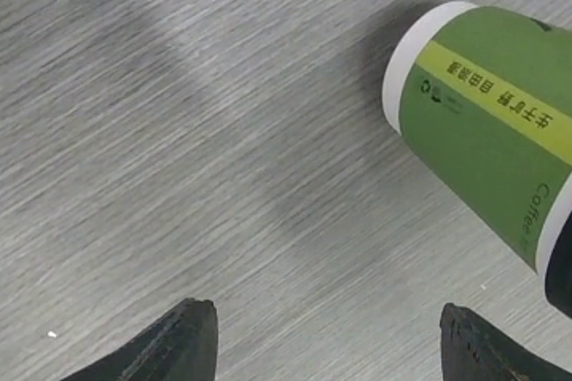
1. Along the line the hand is pointing, how far ahead of the fingertips does the green printed cup @ x=539, y=120 lie?
6 cm
2. what sideways move puts the gripper in line with the green printed cup @ x=539, y=120?
6 cm right
